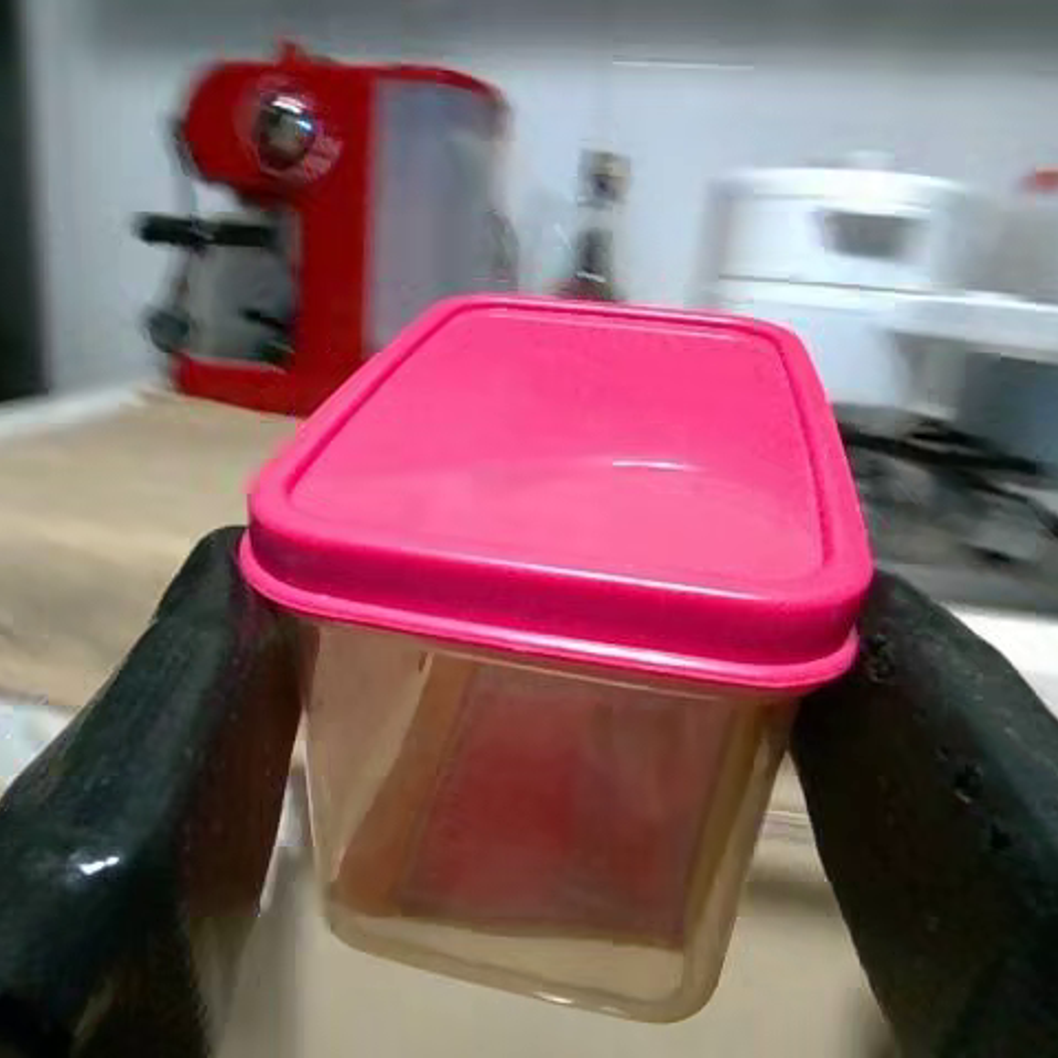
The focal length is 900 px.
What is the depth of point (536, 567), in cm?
7.3
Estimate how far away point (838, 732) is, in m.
0.082
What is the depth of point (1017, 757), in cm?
6.2
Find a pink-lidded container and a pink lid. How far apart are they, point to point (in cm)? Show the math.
Pink-lidded container: at (563, 541), depth ≈ 7.7 cm
Pink lid: at (583, 483), depth ≈ 9.1 cm
Gap in the image plane ≈ 0.6 cm
Depth gap = 9.1 − 7.7 = 1.4 cm
Total distance = √(gap in the image plane² + depth gap²) = √(0.6² + 1.4²) = 1.5 cm
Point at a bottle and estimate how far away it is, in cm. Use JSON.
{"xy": [591, 281], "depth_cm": 77.6}
